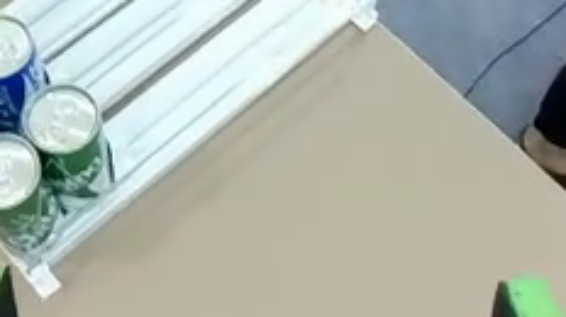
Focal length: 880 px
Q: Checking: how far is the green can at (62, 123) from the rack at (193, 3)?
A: 9.4 inches or so.
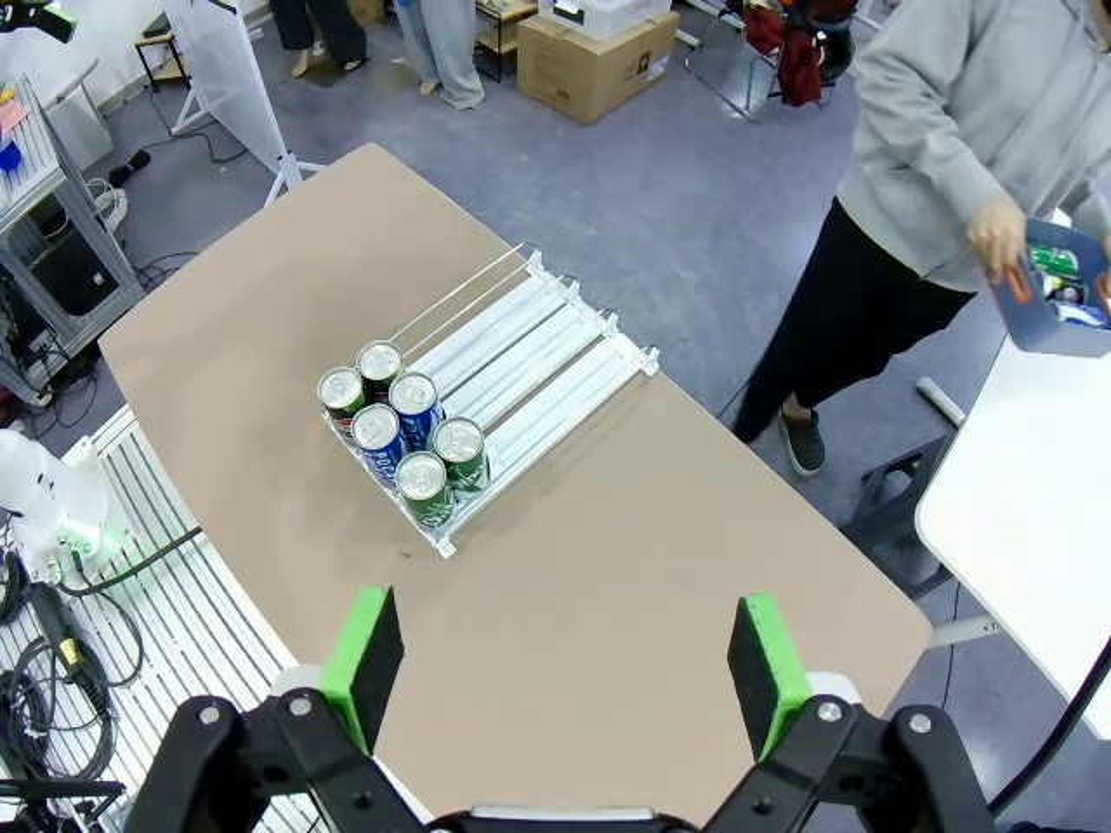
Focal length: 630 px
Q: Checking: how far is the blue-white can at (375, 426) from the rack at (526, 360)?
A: 10.3 inches or so.
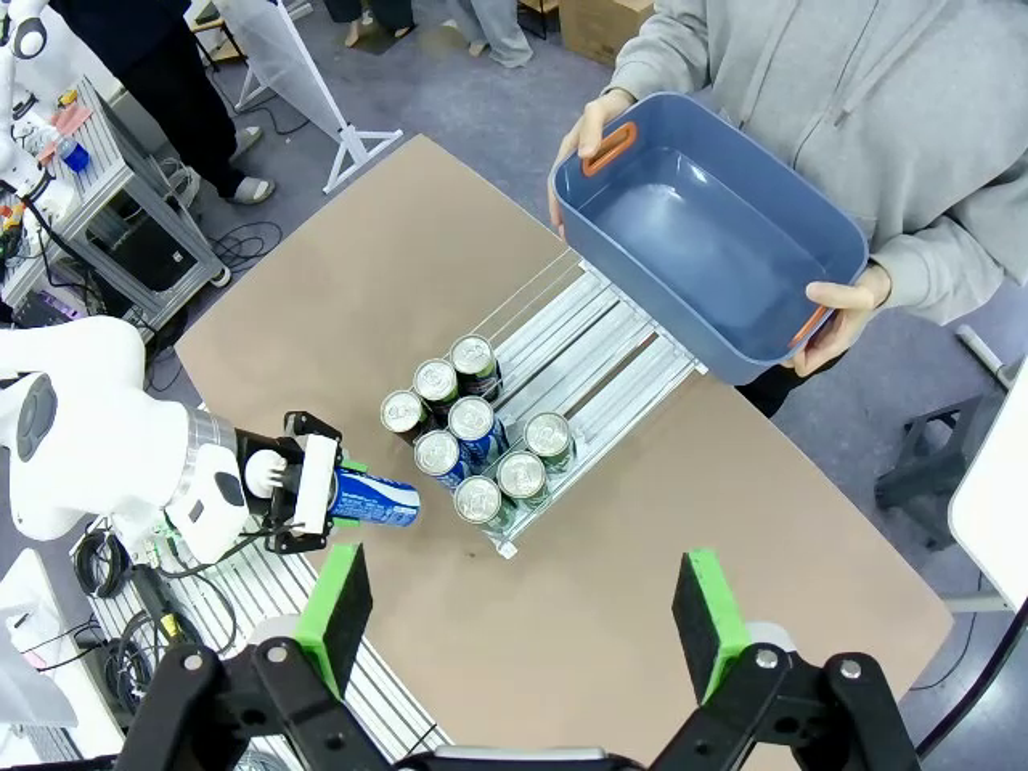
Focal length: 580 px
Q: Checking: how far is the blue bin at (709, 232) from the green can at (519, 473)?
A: 13.7 inches or so.
